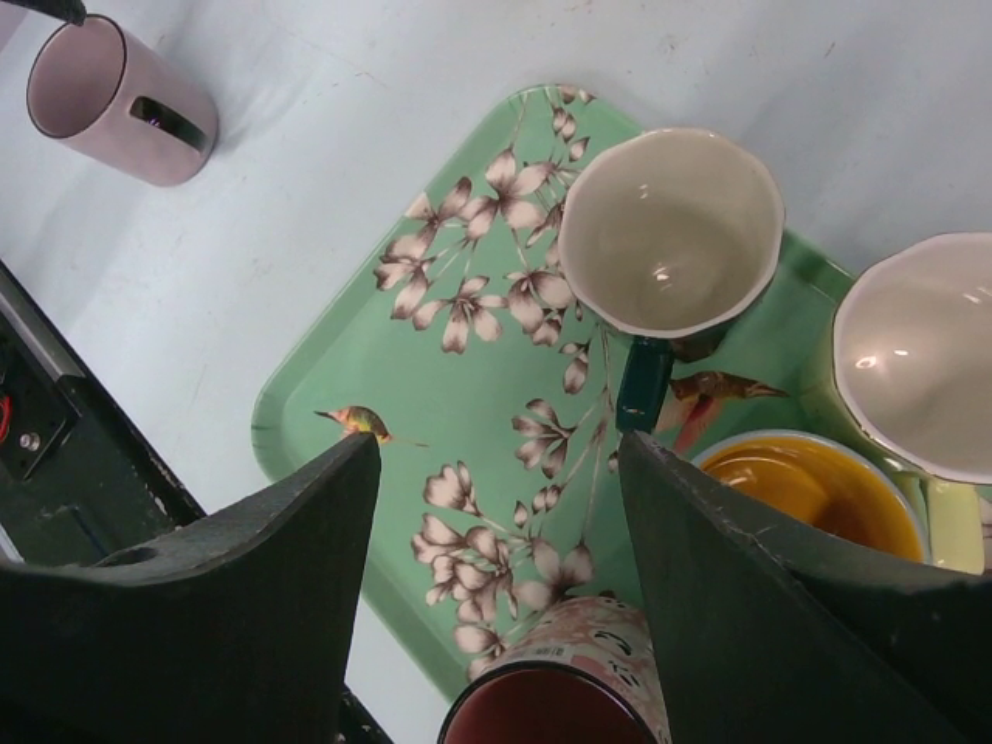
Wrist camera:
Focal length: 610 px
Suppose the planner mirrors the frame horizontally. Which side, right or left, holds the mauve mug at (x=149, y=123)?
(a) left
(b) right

b

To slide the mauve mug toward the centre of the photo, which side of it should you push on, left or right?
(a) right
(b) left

b

